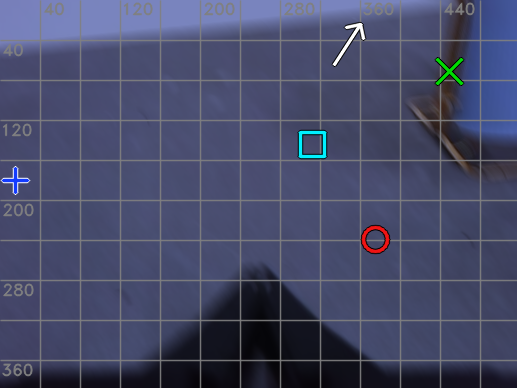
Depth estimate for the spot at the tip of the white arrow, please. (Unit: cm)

67.4 cm.

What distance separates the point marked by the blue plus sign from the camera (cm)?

37.7 cm.

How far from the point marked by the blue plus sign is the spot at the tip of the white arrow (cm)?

51.9 cm.

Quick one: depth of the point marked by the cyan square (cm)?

40.3 cm.

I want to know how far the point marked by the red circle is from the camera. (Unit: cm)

30.0 cm.

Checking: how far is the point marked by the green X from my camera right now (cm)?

37.8 cm.

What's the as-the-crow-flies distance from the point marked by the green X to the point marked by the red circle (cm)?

17.4 cm.

